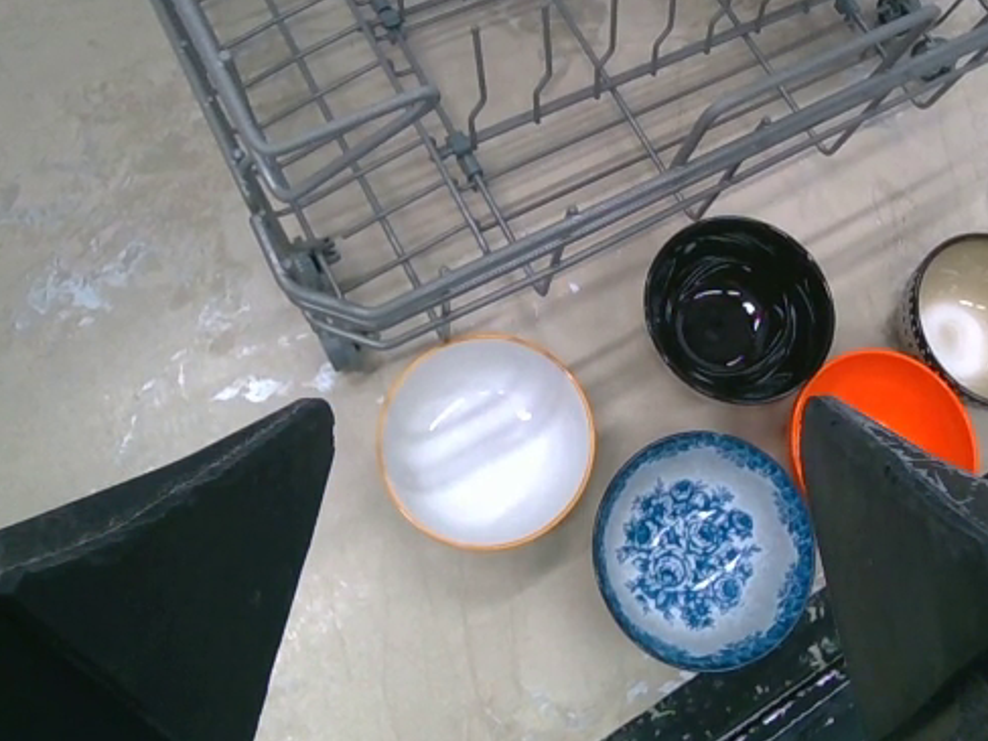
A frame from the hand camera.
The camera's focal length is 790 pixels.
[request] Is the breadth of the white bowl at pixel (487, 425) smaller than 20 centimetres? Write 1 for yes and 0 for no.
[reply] 1
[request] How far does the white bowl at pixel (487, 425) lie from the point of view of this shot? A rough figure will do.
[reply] 45 centimetres.
